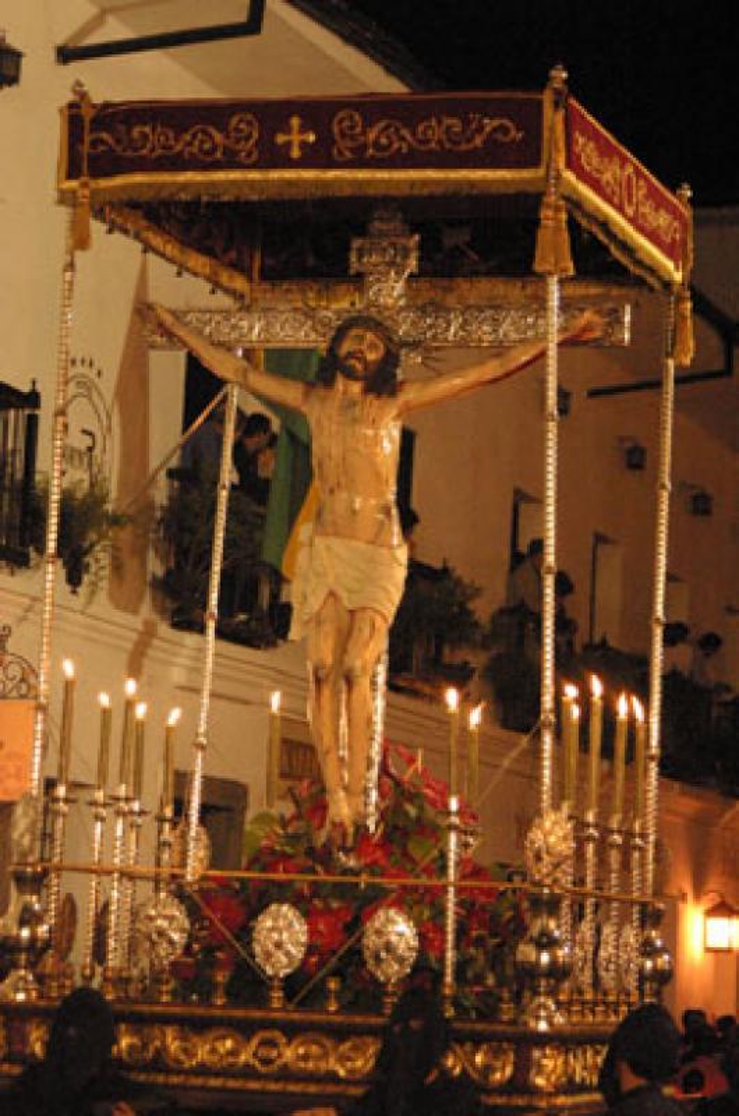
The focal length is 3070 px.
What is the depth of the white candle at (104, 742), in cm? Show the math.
Opposite edges: (105, 693), (102, 792)
Physical span: about 37.7 cm
Span in the image = sqrt((105 - 102)^2 + (792 - 693)^2) = 99 px
Distance = focal length * physical span / span in the image = 3070 * 37.7 / 99 = 1169.1 cm
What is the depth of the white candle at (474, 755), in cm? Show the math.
Opposite edges: (475, 704), (475, 808)
Physical span: about 40.3 cm
Span in the image = 808 - 704 = 104 px
Distance = focal length * physical span / span in the image = 3070 * 40.3 / 104 = 1189.6 cm
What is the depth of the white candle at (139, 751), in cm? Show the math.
Opposite edges: (142, 701), (136, 800)
Physical span: about 38.4 cm
Span in the image = sqrt((142 - 136)^2 + (800 - 701)^2) = 99 px
Distance = focal length * physical span / span in the image = 3070 * 38.4 / 99 = 1190.8 cm
